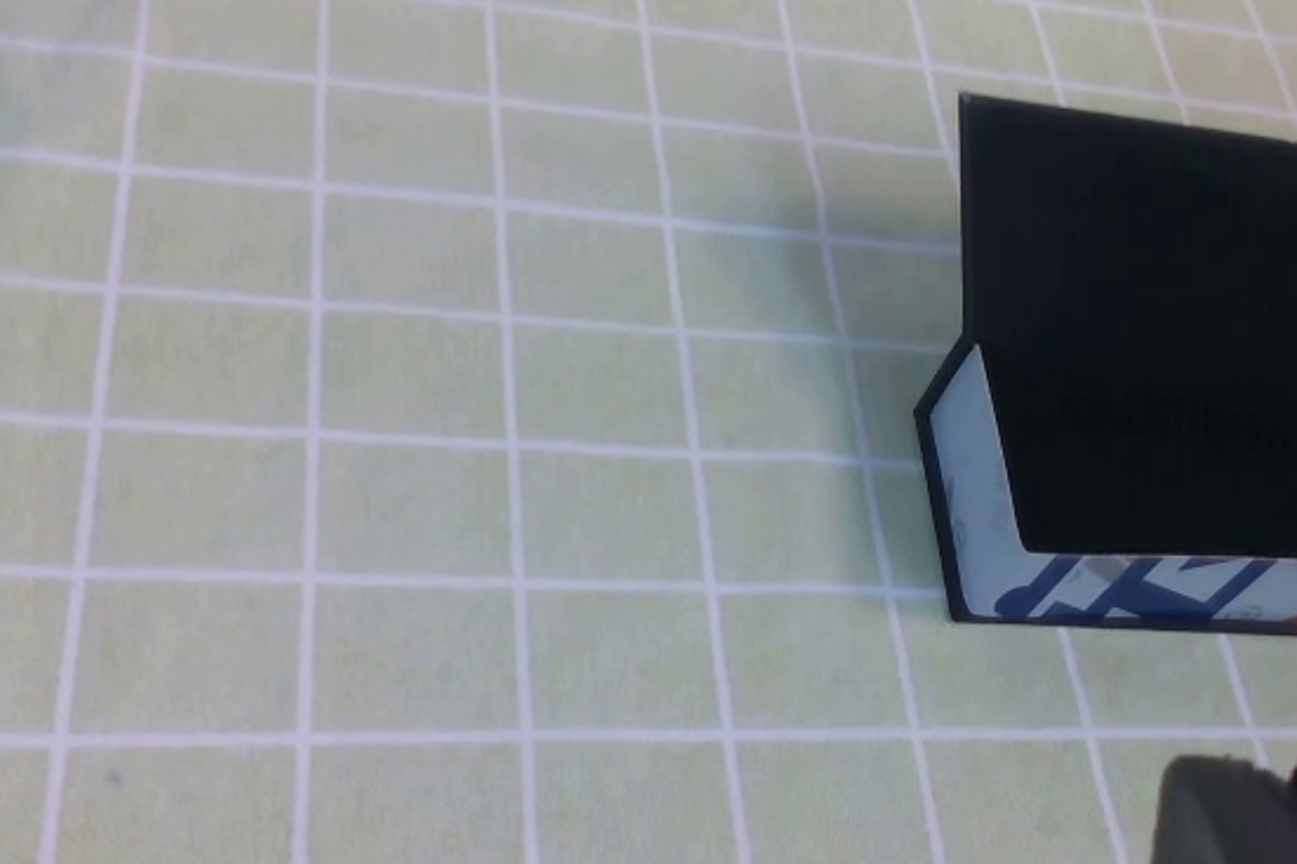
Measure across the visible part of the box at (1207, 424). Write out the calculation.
True size ≈ 13.6 cm
Edge pixels: (1199, 627), (1219, 133)
Size in pixels = √((1219 - 1199)² + (627 - 133)²) = 494 px
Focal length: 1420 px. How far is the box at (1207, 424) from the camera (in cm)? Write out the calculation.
Depth = focal length · true size / size in pixels = 1420 · 13.6 / 494 = 39.1 cm
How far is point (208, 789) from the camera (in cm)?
30.3
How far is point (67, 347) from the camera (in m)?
0.347
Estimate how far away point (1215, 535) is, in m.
0.353
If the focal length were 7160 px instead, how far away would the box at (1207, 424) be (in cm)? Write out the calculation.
Depth = focal length · true size / size in pixels = 7160 · 13.6 / 494 = 197.1 cm
